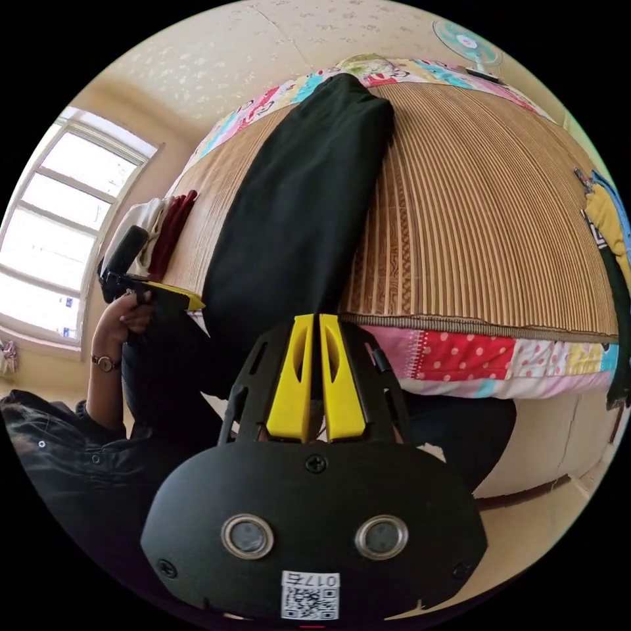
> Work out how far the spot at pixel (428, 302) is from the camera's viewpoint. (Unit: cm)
about 16.2 centimetres
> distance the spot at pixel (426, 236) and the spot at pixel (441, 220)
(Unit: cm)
about 3.1 centimetres
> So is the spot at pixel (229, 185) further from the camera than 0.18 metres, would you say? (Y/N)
Y
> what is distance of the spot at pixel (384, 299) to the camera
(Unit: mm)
about 182 millimetres
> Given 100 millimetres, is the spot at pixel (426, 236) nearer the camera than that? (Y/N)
N
